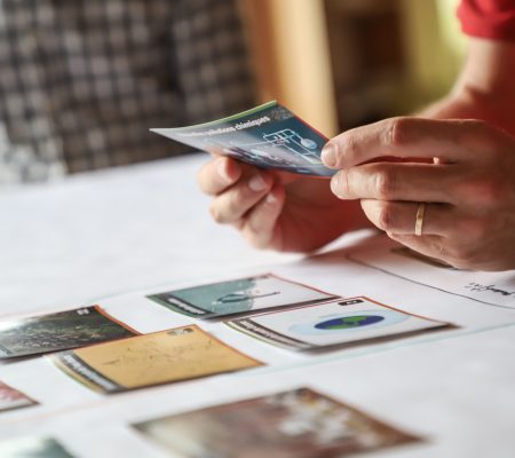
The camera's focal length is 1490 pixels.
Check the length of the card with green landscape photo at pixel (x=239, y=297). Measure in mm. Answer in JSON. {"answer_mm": 120}
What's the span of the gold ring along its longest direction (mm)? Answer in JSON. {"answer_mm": 20}
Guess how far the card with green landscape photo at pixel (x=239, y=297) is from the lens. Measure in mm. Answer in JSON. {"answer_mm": 960}
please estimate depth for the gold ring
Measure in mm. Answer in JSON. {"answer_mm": 883}
